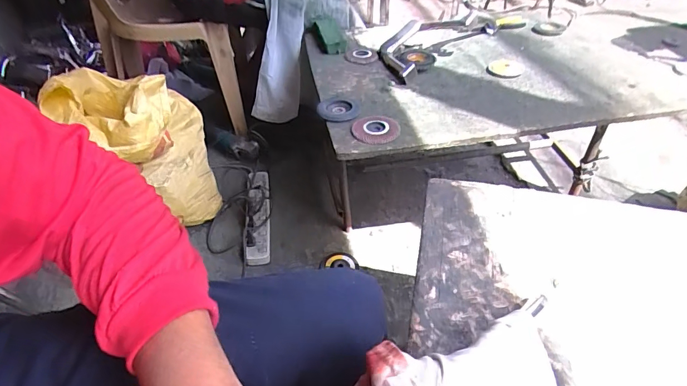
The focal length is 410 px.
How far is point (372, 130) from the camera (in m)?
0.806
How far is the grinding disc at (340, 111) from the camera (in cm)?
87.7
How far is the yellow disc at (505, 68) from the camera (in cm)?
99.5
